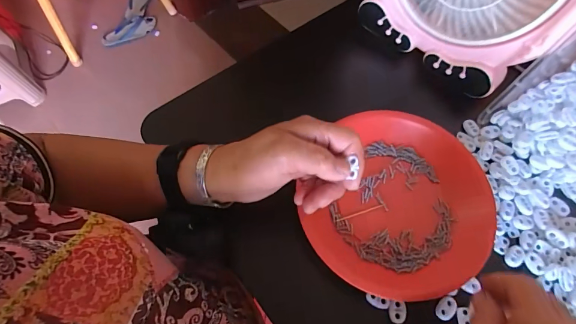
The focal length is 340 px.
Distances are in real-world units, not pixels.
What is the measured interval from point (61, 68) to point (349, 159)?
152.8 centimetres

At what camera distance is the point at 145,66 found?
1459mm

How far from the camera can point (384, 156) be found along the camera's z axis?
15.14 inches

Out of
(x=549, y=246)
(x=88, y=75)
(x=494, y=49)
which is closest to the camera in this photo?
(x=549, y=246)

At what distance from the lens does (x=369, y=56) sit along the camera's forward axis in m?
0.481

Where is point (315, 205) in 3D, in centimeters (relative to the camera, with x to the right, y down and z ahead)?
(2.3, 3.7, 28.2)

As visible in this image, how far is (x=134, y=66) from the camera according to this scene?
145.1cm

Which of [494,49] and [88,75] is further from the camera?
[88,75]

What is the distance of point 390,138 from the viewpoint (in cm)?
38.6

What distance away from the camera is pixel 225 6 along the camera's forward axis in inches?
62.83

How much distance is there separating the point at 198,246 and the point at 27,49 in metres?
1.556

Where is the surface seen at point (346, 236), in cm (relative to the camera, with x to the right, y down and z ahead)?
(6.0, 7.7, 34.4)

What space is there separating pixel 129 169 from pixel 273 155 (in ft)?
0.509

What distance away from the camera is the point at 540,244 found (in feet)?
1.115

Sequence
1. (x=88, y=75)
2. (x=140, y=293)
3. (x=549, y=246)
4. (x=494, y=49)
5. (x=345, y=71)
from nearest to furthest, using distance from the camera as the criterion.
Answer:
(x=140, y=293)
(x=549, y=246)
(x=494, y=49)
(x=345, y=71)
(x=88, y=75)

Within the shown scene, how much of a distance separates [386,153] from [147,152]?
0.256 meters

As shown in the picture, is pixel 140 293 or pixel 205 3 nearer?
pixel 140 293

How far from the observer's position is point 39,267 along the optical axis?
0.189m

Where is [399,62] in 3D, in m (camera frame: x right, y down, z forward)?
(0.154, -0.138, 0.462)

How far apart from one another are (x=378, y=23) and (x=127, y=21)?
1.390 m

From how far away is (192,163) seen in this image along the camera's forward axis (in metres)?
0.274

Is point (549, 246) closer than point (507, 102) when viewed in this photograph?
Yes

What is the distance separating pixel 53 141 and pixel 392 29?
410 mm
